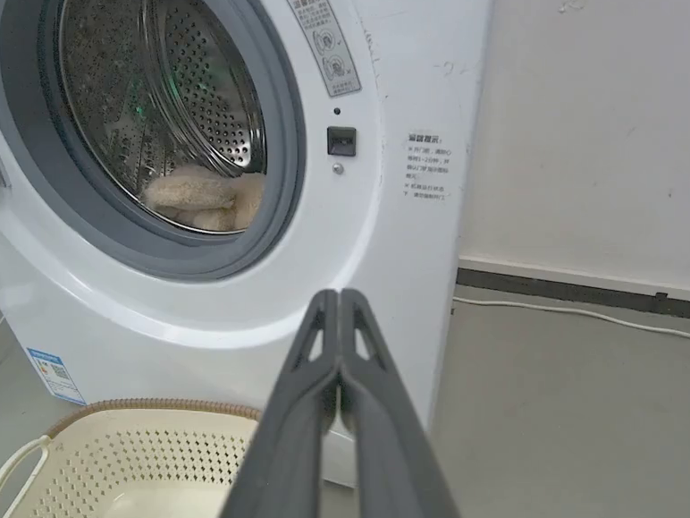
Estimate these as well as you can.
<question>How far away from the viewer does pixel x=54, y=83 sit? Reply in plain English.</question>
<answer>Looking through the camera, pixel x=54, y=83 is about 51.6 cm away.</answer>
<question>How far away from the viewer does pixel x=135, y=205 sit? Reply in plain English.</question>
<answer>Looking through the camera, pixel x=135, y=205 is about 58.9 cm away.</answer>
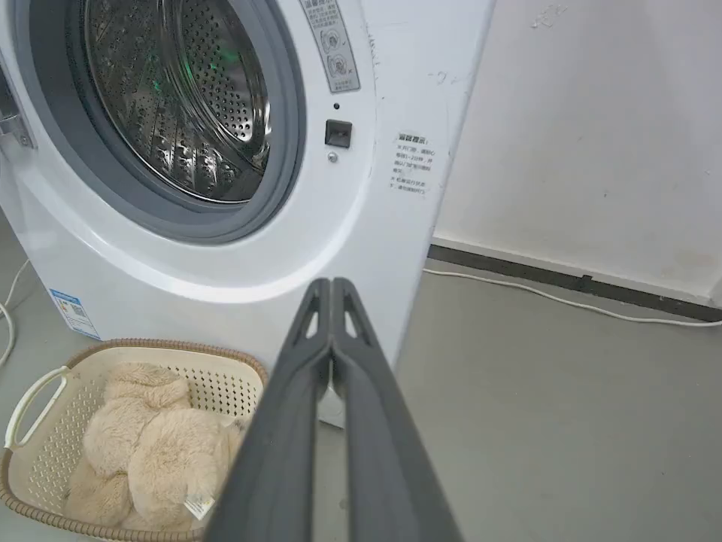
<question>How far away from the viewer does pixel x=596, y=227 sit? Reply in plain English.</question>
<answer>Looking through the camera, pixel x=596, y=227 is about 86.4 cm away.</answer>
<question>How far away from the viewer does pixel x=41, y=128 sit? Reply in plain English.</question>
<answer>Looking through the camera, pixel x=41, y=128 is about 43.9 cm away.</answer>
